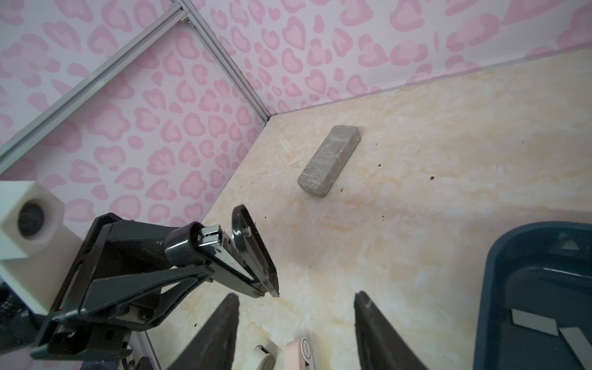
Of two statements, 'the dark blue plastic tray at (537, 279) is left of the centre' and 'the dark blue plastic tray at (537, 279) is right of the centre', which is true, the first or the second?
The second.
From the middle of the image, which direction, right or left, should a sideways sweep go so that it reaches the border having never met the dark blue plastic tray at (537, 279)?
Left.
